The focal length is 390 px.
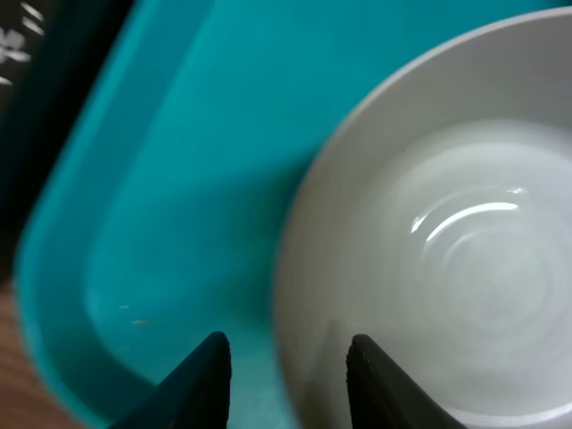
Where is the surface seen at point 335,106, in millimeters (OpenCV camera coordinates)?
(17, -37, 131)

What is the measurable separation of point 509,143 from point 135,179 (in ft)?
0.401

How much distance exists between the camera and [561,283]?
0.115 m

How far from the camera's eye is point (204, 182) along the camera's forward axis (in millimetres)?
137

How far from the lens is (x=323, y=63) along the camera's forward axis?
132mm

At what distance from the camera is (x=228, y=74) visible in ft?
0.448

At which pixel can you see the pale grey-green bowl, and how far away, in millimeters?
(493, 262), 117 millimeters

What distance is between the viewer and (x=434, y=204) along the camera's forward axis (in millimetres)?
115

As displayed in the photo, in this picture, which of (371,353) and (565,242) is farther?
(565,242)

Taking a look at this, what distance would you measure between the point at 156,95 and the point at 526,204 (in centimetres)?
12.5

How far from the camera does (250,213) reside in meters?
0.135

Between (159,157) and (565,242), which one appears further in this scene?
(159,157)

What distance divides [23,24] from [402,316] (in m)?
0.174

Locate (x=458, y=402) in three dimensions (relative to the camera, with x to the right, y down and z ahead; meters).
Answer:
(0.054, 0.058, 0.119)

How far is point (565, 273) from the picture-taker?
0.115 m

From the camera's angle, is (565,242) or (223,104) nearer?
(565,242)

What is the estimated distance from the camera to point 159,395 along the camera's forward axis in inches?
2.53

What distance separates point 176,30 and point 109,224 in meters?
0.073
